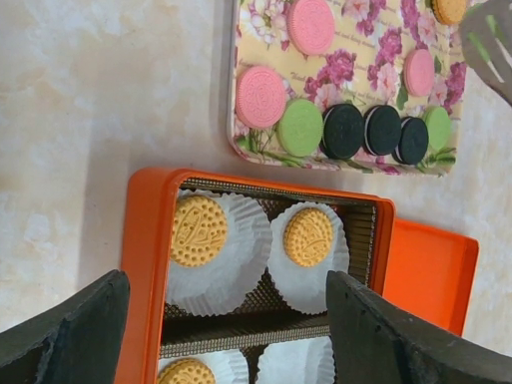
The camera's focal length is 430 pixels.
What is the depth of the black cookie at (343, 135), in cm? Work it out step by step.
True span ~ 4.5 cm
Opposite edges: (343, 104), (343, 159)
Apparent span = 159 - 104 = 55 px
Depth = focal length * true span / apparent span = 430 * 4.5 / 55 = 35.2 cm
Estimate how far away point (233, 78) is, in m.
0.293
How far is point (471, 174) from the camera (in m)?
0.518
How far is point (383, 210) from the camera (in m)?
0.346
